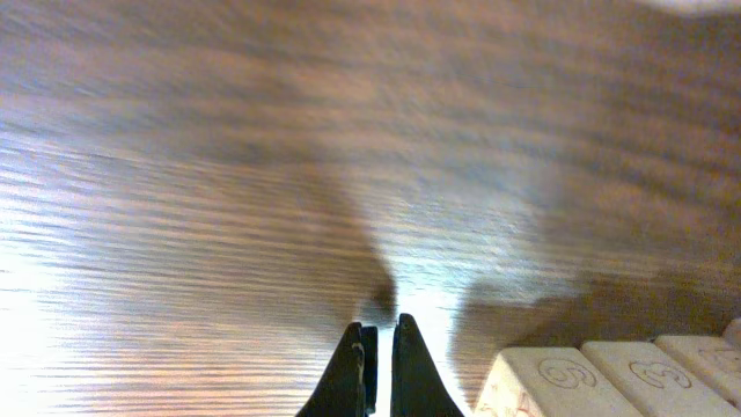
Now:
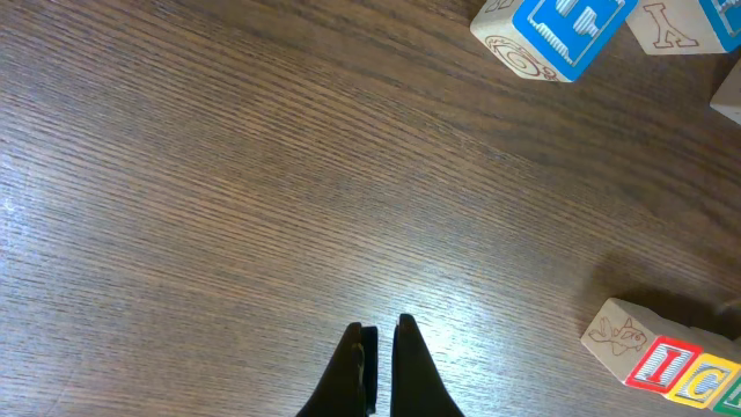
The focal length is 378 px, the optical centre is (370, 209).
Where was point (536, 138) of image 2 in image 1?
[219, 115]
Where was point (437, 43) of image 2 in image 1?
out of view
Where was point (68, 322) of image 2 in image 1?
out of view
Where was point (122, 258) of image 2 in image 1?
out of view
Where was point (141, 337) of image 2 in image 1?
out of view
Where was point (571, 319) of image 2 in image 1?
hidden
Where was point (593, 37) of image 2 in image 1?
out of view
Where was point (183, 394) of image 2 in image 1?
out of view
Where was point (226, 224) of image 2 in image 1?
out of view
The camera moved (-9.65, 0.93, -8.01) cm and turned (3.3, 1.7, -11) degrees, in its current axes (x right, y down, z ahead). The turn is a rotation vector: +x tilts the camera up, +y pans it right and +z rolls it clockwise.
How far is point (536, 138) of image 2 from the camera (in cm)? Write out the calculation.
Match in image 1: (219, 115)
Lens distortion: small
Without the rotation = (219, 115) rotated by (-3.3, -1.7, 11) degrees = (227, 109)
Disparity in x = 227 - 536 = -309 px
Pixels from centre = 227 - 370 = -143 px
Depth = (focal length * move right - pixels from centre * move ahead) / disparity = (378 * (-9.65) - (-143) * (-8.01)) / (-309) = (-3647.7 - 1145.43) / (-309) = -4793.13 / (-309) = 15.5 cm
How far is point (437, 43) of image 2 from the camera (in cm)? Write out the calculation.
Match in image 1: out of view, so can't triangulate
Estimated depth: about 13.5 cm
